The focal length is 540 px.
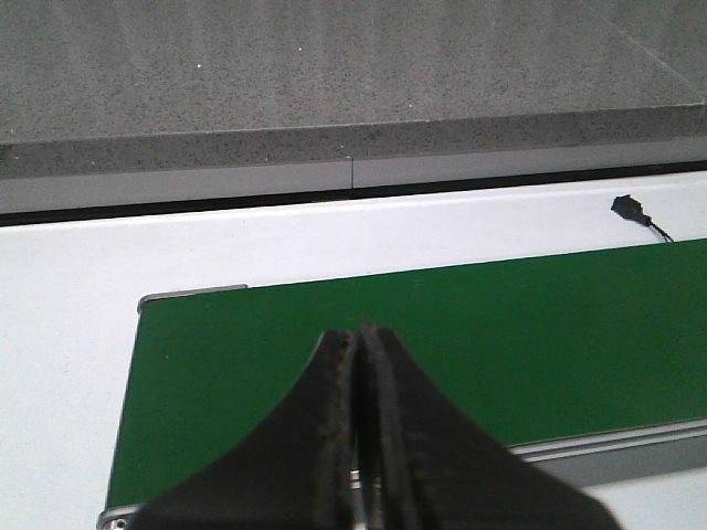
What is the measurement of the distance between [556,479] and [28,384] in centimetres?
46.3

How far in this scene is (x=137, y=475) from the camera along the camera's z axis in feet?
0.999

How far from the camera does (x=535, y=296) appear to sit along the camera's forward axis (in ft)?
1.326

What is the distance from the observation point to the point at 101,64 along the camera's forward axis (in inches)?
24.60

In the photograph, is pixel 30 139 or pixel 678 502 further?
pixel 30 139

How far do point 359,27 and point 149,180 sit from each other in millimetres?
295

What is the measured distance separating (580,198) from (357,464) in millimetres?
557

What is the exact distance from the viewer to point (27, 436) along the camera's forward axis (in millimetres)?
392

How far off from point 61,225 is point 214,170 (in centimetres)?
17.0

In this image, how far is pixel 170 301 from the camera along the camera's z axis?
399 millimetres

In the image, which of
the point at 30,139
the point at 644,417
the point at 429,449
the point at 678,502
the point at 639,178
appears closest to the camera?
the point at 429,449

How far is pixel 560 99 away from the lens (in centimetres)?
57.4

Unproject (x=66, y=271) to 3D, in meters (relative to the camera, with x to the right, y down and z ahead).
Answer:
(-0.273, 0.029, 0.518)

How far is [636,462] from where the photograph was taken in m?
0.353

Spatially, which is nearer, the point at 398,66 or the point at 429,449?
the point at 429,449

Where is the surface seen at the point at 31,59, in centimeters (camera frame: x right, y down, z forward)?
(-37.0, -20.8, 62.6)

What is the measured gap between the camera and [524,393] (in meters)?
0.343

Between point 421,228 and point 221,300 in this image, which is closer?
point 221,300

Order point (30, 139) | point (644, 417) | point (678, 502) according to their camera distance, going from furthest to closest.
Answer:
point (30, 139) > point (678, 502) > point (644, 417)

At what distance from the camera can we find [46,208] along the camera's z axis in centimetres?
57.0

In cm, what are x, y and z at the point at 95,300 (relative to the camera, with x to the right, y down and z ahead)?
(-23.3, 5.4, 49.0)

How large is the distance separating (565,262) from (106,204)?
45.6 cm

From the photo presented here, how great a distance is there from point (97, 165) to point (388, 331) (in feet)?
1.638
